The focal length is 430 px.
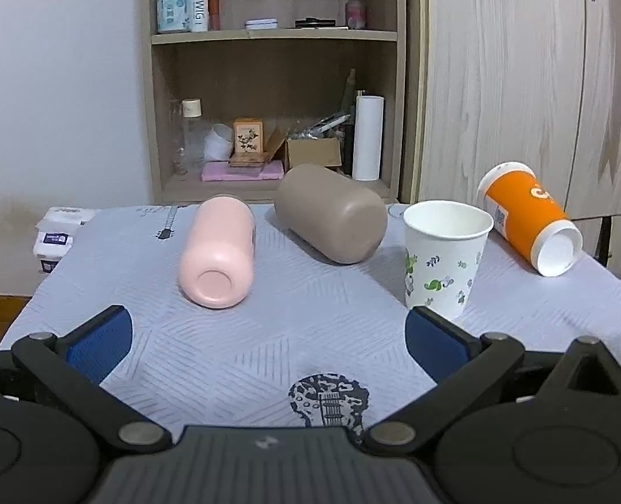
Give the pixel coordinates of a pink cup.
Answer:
(217,258)

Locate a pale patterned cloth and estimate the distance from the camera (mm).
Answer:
[259,361], 292 mm

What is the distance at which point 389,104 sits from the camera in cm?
83.0

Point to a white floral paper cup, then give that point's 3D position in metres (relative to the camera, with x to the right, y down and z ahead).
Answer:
[445,258], at (0.100, 0.006, 0.306)

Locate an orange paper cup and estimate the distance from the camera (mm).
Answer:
(530, 217), 410 mm

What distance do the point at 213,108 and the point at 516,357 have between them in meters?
1.04

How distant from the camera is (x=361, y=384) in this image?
275 mm

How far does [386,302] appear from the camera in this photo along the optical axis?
36.3cm

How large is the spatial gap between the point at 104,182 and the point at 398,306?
1071 mm

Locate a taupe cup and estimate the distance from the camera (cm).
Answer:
[332,213], 38.8 cm

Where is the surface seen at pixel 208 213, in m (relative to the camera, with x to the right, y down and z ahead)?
(-0.091, -0.034, 0.372)

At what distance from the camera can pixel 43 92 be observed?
0.99 m

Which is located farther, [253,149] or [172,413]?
[253,149]

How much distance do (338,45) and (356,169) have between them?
1.103 ft

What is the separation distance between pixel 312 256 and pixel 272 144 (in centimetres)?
63.2

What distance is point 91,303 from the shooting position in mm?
334

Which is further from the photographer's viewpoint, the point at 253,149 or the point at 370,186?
the point at 253,149

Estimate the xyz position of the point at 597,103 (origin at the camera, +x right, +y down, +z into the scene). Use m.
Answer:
(0.660, -0.310, 0.762)

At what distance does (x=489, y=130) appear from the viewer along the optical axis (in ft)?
2.51

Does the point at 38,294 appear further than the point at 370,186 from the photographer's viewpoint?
No

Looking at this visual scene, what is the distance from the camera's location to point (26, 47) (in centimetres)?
92.2

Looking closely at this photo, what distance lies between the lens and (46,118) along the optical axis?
3.384 feet
